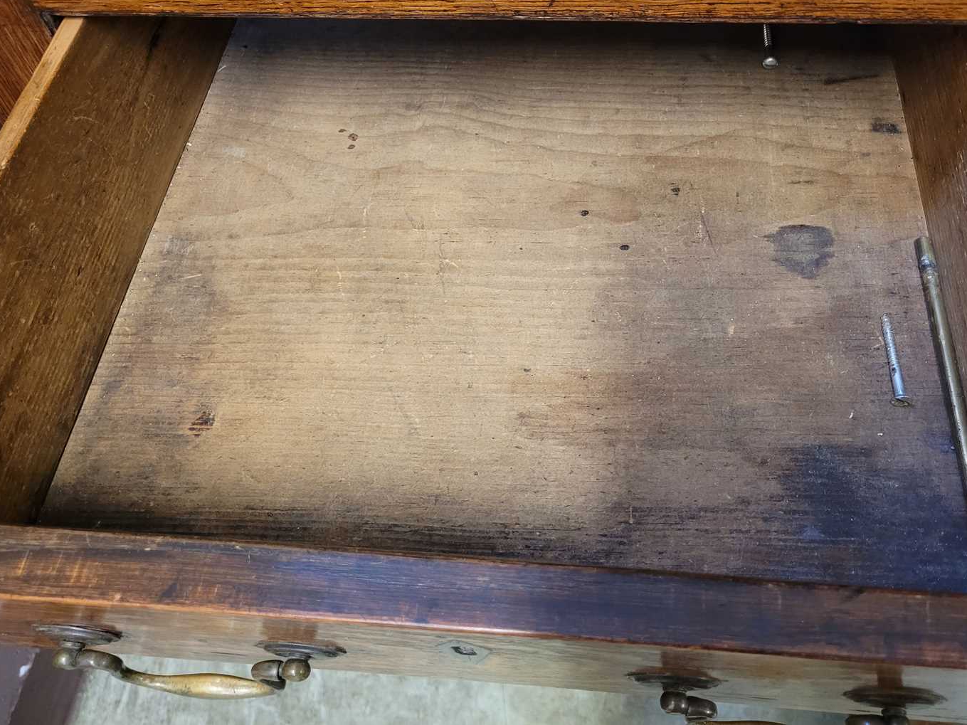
Give me the range from the camera to the spot at 373,425.
(1) 2.00 meters
(2) 0.59 meters
(3) 1.34 meters
(4) 0.89 meters
2
Taking depth into account, what's the distance between the spot at 213,344 and the screw at 894,366?
(1) 0.16 meters
(2) 0.31 meters
2
what depth is the screw at 894,366 at
(1) 0.59 meters
(2) 1.25 meters
1
Along the viewing direction, how far away is the brass drawer handle at 193,682?
(1) 0.33 meters
(2) 0.57 meters
(3) 0.98 meters
2
distance from camera to the metal tube?
(1) 0.29 meters
(2) 0.15 meters
(3) 1.16 meters
(4) 0.58 meters
4
Is the spot at 282,62 or the spot at 213,344 the nearer one?
(1) the spot at 282,62
(2) the spot at 213,344
2
